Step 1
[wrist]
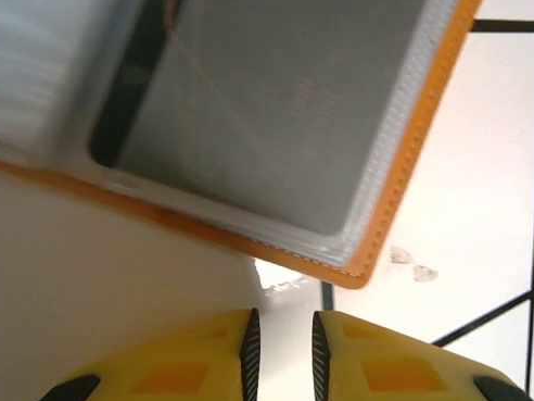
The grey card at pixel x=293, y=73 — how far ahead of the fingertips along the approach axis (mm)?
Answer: Roughly 27 mm ahead of the tips.
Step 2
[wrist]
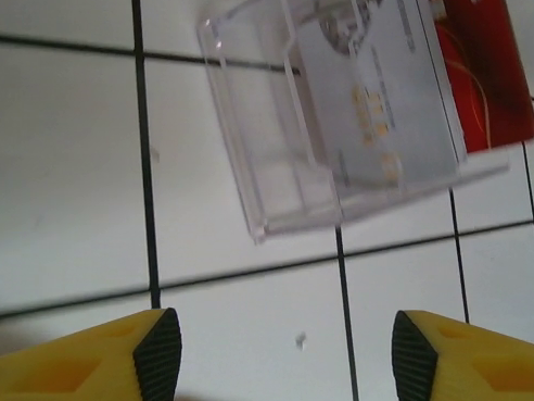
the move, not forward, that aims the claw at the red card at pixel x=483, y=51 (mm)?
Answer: Adjust 94 mm to the right and 34 mm up.
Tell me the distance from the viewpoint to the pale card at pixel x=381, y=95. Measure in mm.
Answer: The depth is 196 mm.
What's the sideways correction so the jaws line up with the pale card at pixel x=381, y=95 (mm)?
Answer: 44 mm to the right to line up with the pale card at pixel x=381, y=95.
